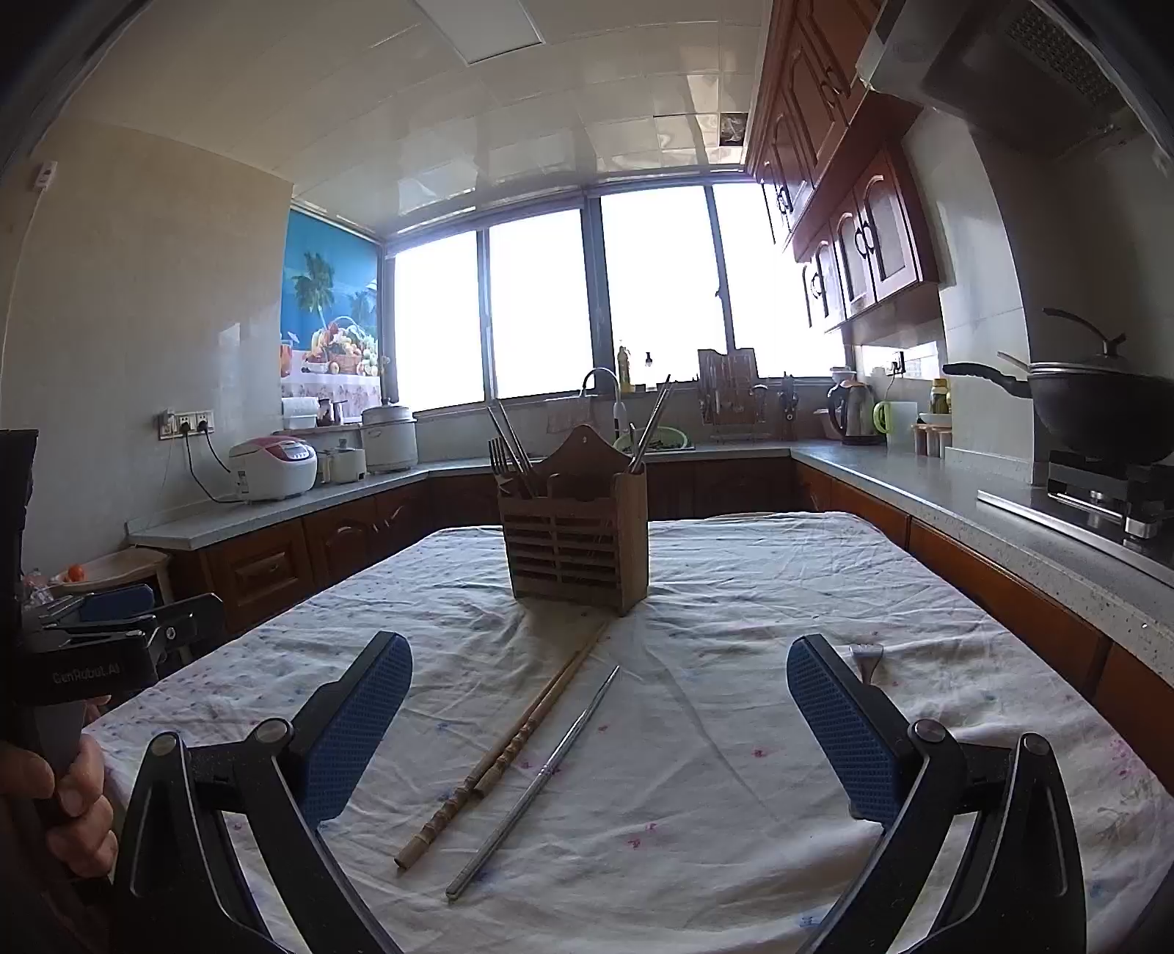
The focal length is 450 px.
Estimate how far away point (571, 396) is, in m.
2.21
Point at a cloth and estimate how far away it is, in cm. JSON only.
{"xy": [690, 826], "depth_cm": 17.4}
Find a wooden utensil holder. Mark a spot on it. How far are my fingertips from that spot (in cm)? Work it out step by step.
Where the fingertips would meet: at (600, 628), depth ≈ 12.9 cm
Wooden utensil holder: at (577, 551), depth ≈ 45.2 cm
Forward = object depth − fingertip depth = 45.2 − 12.9 = 32.3 cm
Right of the fingertips ≈ -2.1 cm
Down from the fingertips ≈ 1.1 cm
Distance = √(forward² + right² + down²) = √(32.3² + (-2.1)² + 1.1²) = 32.4 cm
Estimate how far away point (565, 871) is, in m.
0.15
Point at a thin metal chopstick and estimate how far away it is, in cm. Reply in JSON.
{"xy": [503, 829], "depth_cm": 17.9}
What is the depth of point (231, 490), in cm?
129.3
